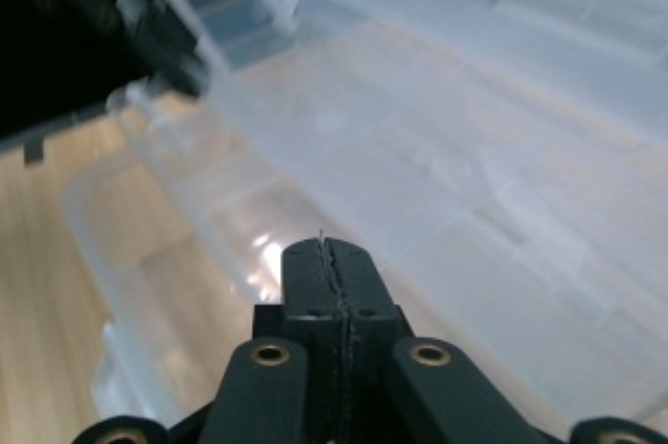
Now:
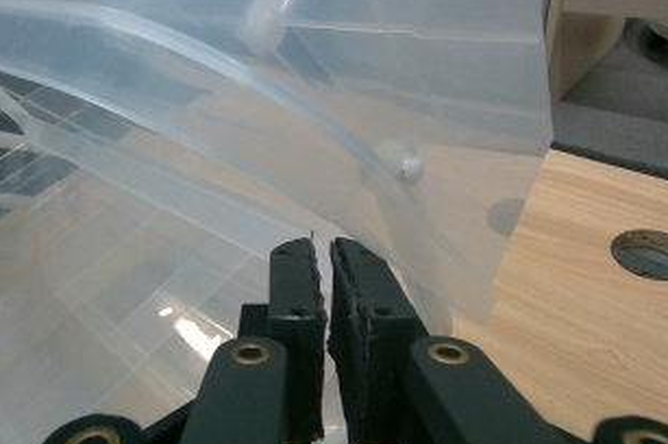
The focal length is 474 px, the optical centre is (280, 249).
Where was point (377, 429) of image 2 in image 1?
on the gripper
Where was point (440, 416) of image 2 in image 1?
on the gripper
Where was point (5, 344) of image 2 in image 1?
[142, 235]
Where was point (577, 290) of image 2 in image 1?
out of view
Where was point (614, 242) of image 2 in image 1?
out of view
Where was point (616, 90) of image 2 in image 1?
out of view
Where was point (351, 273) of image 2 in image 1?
on the gripper
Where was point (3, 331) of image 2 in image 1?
[140, 221]
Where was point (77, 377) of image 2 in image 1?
[211, 288]
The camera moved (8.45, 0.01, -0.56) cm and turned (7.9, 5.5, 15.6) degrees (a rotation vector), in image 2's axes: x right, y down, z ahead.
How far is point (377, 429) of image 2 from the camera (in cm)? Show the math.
Match in image 1: it moves with the camera, so can't triangulate
Depth ~ 8.1 cm
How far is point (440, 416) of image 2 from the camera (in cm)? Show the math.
Match in image 1: it moves with the camera, so can't triangulate
Depth ~ 6.0 cm
